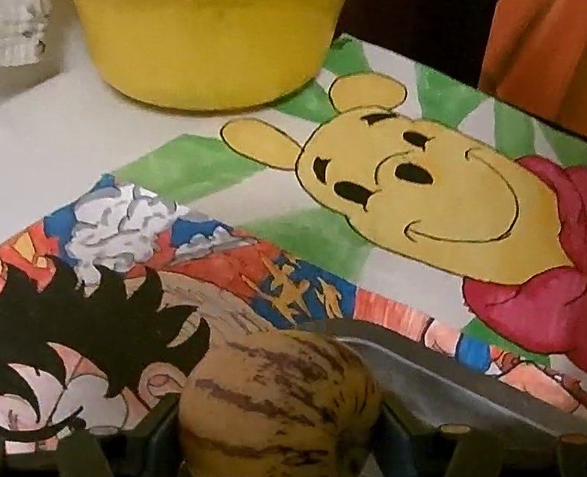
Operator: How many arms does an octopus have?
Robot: An octopus has eight arms.
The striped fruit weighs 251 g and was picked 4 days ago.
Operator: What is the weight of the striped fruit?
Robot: 251 g
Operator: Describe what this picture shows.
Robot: A striped fruit is near the gripper above a surface covered with colorful cartoon pictures, with a grey tray-like item and a yellow container nearby.
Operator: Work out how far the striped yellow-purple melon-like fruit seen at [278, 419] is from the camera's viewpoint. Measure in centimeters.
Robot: By my estimate, the striped yellow-purple melon-like fruit seen at [278, 419] is 11.9 centimetres from the camera.
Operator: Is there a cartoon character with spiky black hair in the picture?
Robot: Yes, there is.
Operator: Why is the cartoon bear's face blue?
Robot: The cartoon bear's face is not blue; it is yellow.
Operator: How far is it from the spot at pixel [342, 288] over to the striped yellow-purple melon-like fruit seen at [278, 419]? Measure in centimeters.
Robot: The actual distance between the spot at pixel [342, 288] and the striped yellow-purple melon-like fruit seen at [278, 419] is close to 12.4 centimetres.
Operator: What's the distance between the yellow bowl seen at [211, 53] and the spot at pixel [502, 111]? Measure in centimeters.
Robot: A string stretched from the yellow bowl seen at [211, 53] to the spot at pixel [502, 111] would measure 22.7 centimetres.
